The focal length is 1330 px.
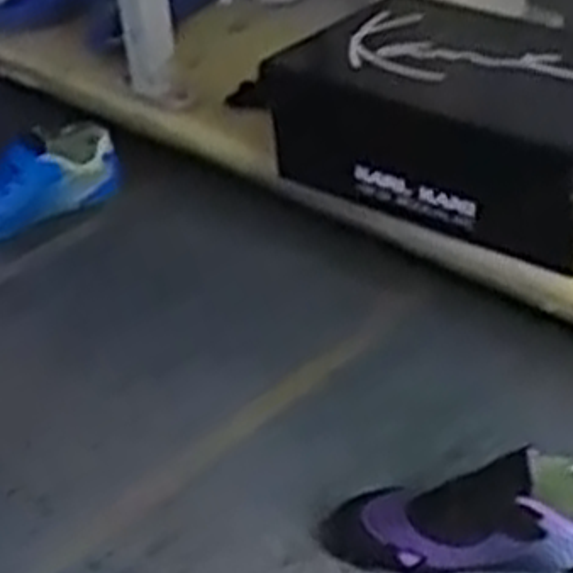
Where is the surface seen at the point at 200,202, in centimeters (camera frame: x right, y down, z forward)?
(-9.3, -9.1, 144.5)

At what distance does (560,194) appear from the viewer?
1182mm

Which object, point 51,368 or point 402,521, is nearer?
point 402,521

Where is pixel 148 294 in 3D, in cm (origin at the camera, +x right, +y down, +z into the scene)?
(-13.7, 0.8, 132.3)

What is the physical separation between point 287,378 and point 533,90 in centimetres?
45.3

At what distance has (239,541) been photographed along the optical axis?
3.307ft

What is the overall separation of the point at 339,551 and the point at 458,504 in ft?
0.316

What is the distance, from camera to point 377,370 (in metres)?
1.189

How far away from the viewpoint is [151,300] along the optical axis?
1310mm

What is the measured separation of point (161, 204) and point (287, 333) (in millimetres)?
279

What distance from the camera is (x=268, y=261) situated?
1341 millimetres

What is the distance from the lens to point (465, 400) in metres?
1.142

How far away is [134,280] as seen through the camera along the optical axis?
1.350m

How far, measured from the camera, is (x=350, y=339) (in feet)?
4.036

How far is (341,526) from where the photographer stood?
1.007 meters

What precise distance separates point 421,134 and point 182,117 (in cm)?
35.9

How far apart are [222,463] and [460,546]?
0.217 metres

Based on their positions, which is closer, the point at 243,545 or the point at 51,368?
the point at 243,545

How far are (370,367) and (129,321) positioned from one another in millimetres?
246

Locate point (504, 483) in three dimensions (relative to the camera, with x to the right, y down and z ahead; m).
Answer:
(0.157, 0.143, 0.964)
